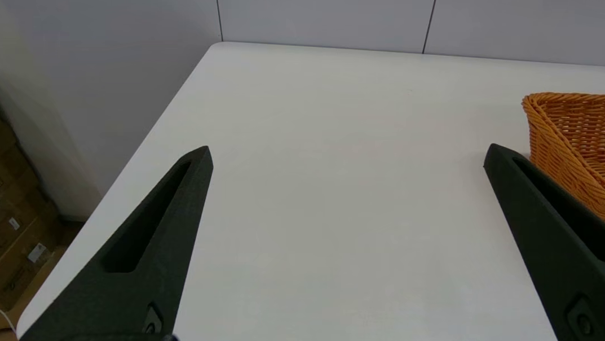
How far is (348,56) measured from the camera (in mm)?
683

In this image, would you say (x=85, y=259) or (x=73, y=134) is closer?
(x=85, y=259)

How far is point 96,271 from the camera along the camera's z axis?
7.4cm

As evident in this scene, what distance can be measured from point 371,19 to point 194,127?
39.4 cm

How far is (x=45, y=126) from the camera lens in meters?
0.89

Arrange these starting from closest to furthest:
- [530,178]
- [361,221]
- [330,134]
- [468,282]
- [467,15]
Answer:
[530,178], [468,282], [361,221], [330,134], [467,15]

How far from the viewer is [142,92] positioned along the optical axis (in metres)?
0.81

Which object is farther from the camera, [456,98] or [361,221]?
[456,98]

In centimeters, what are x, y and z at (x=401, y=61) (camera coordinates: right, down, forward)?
(18.8, -20.8, 68.1)

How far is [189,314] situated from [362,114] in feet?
1.18

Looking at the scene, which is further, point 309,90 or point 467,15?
point 467,15

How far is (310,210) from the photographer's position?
394 mm

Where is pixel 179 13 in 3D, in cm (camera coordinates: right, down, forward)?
(-22.6, -29.0, 68.8)

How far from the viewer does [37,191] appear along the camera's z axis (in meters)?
1.01

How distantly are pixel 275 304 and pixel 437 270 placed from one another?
0.16 meters

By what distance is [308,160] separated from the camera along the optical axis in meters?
0.45

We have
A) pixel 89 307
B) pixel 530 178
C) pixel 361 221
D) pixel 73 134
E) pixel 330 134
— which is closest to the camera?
pixel 89 307

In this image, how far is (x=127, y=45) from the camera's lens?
736 mm

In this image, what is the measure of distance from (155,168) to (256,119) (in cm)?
15.0

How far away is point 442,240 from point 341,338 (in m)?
0.15

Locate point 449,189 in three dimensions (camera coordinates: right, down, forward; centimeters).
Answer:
(17.5, 2.3, 42.3)

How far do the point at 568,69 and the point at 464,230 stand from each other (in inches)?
21.52

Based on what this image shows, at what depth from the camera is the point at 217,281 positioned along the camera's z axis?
1.073 feet
